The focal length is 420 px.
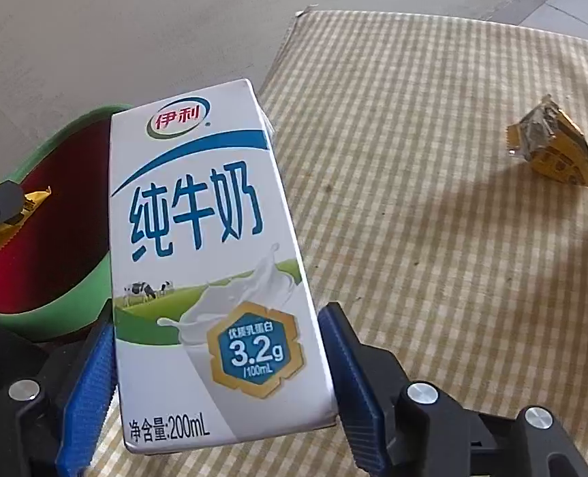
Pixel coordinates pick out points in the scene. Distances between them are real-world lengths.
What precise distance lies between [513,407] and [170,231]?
19.8 cm

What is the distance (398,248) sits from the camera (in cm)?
26.0

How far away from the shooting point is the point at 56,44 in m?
0.427

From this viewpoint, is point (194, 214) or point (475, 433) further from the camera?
point (194, 214)

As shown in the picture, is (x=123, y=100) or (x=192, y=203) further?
(x=123, y=100)

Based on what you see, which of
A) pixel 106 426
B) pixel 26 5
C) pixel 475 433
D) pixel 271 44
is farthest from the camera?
pixel 271 44

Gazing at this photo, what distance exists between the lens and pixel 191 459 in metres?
0.217

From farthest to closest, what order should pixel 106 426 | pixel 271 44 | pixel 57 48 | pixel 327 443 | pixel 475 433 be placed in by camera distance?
pixel 271 44 → pixel 57 48 → pixel 106 426 → pixel 327 443 → pixel 475 433

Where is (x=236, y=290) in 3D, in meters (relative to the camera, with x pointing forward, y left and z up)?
(0.101, 0.014, -0.013)

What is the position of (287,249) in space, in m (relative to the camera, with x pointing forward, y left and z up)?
(0.105, 0.002, -0.003)

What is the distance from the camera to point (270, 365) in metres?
0.093

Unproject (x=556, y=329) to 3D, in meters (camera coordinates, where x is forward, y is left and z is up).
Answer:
(0.204, -0.154, -0.054)

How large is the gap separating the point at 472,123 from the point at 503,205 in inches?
2.98

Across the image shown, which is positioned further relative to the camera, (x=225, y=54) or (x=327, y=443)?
(x=225, y=54)

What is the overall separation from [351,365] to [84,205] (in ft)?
1.497

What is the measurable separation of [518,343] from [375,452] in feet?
0.582

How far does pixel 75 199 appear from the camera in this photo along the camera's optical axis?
0.448 meters

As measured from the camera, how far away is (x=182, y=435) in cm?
8.6

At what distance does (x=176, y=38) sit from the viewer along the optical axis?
1.716ft

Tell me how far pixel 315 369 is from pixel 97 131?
0.395 m

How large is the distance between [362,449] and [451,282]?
7.05 inches

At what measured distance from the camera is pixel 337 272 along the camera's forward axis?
0.863 ft

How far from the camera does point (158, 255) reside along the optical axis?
106 millimetres
